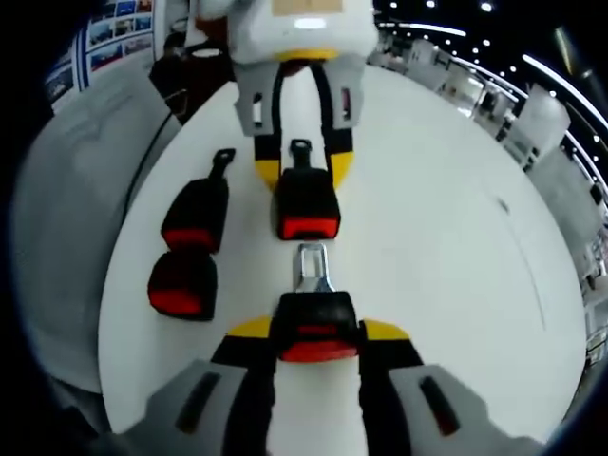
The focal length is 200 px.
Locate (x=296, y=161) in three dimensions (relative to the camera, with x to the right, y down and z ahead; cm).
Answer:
(-1.6, -8.4, 22.9)

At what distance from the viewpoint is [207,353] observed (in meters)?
0.112

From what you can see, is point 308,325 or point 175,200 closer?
point 308,325

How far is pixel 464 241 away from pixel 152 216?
36.4 centimetres

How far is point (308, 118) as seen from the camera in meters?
0.319

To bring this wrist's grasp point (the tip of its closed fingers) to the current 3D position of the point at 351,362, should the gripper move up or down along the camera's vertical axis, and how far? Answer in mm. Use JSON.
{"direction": "down", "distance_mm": 31}

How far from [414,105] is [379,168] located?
503 mm

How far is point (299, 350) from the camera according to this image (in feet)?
0.346

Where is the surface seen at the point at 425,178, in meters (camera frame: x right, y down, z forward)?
(0.168, -0.080, 0.252)

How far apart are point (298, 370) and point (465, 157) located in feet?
1.674

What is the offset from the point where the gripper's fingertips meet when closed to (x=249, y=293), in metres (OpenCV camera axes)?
(-0.050, -0.016, 0.017)

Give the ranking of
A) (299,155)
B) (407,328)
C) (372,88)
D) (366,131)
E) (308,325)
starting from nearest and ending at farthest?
1. (308,325)
2. (407,328)
3. (299,155)
4. (366,131)
5. (372,88)

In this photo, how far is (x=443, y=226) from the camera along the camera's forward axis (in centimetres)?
20.2

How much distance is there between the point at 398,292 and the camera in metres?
0.153

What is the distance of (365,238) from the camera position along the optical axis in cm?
18.1

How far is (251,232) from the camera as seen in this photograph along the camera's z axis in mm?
174

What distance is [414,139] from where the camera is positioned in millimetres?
329

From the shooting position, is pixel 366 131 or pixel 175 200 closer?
pixel 175 200

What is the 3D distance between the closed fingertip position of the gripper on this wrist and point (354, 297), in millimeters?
40

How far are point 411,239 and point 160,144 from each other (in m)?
0.399

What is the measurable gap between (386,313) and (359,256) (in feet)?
0.175

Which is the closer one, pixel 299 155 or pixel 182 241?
pixel 182 241

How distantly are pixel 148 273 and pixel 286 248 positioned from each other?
0.134 m

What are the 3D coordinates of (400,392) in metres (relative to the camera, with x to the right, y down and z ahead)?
(0.028, 0.050, 0.043)

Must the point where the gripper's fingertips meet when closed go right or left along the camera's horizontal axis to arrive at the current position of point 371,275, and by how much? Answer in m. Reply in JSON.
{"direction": "right", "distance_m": 0.047}

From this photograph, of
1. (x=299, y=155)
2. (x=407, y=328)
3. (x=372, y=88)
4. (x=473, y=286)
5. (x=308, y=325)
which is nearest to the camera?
(x=308, y=325)

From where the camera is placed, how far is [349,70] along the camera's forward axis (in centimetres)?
10.9
